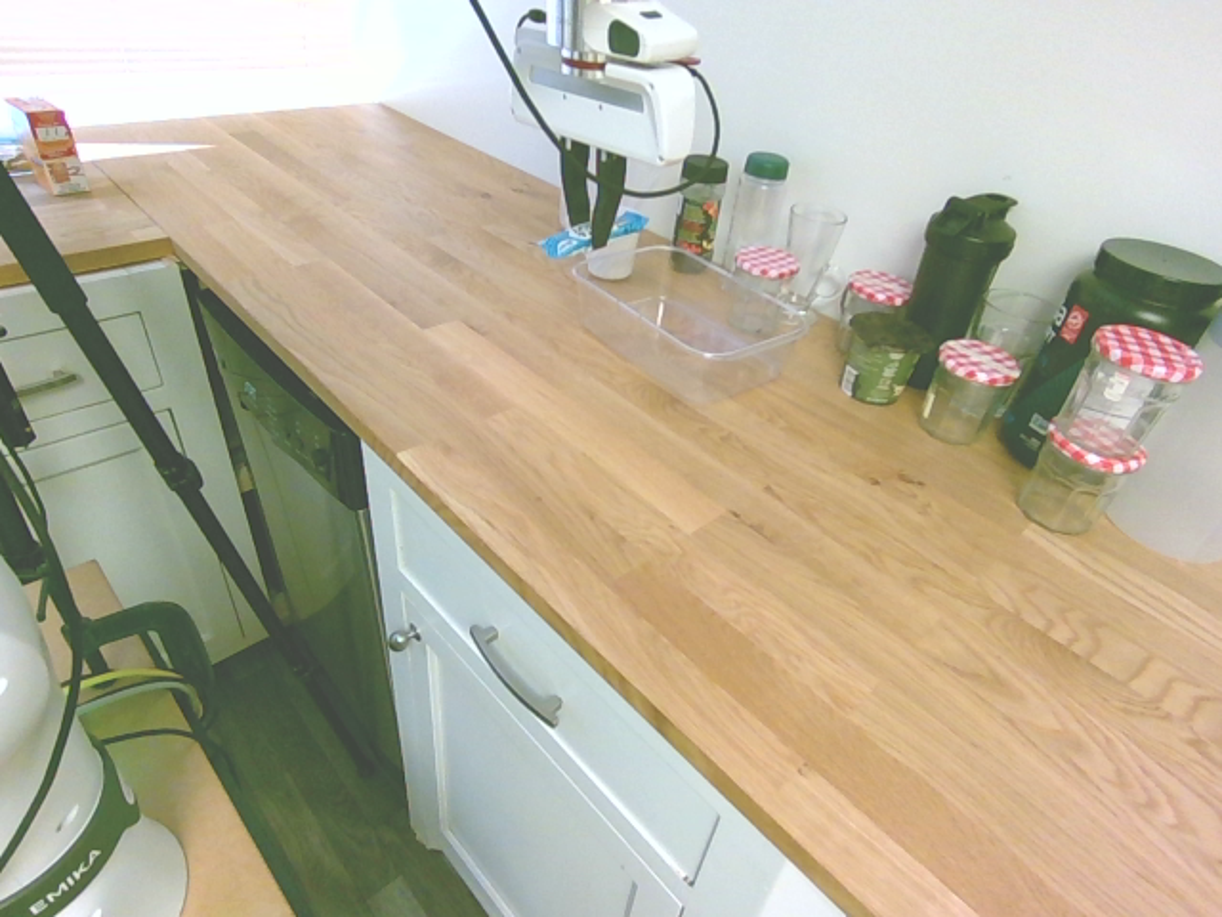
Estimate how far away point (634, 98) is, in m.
0.612
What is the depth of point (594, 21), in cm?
57.9
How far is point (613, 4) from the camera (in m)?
0.577
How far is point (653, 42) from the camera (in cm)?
56.7
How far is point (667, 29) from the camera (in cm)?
58.8
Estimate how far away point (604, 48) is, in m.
0.588
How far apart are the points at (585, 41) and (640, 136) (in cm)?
8.3
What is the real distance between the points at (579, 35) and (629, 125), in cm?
7.7
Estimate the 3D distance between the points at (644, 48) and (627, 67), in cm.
2.8
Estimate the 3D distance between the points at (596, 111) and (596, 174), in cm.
5.6
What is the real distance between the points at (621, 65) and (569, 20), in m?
0.054
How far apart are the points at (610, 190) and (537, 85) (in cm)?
11.4
